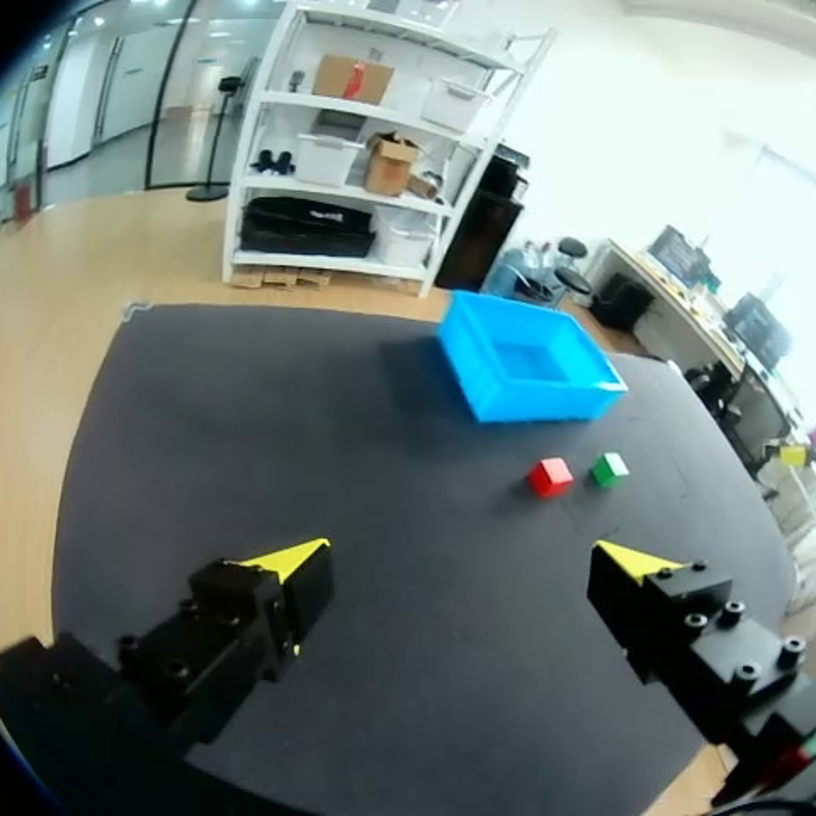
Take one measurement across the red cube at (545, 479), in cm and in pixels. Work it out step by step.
True span ≈ 4.5 cm
Edge pixels: (531, 487), (569, 468)
Apparent span = √((569 − 531)² + (487 − 468)²) = 42 px
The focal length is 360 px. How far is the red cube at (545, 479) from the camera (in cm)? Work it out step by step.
Distance from the camera = focal length × true span ÷ apparent span = 360 × 4.5 ÷ 42 = 38.6 cm
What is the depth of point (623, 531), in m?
0.380
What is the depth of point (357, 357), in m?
0.397
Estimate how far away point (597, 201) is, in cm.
217.8
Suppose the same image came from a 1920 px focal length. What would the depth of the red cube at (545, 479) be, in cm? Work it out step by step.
Distance from the camera = focal length × true span ÷ apparent span = 1920 × 4.5 ÷ 42 = 205.7 cm
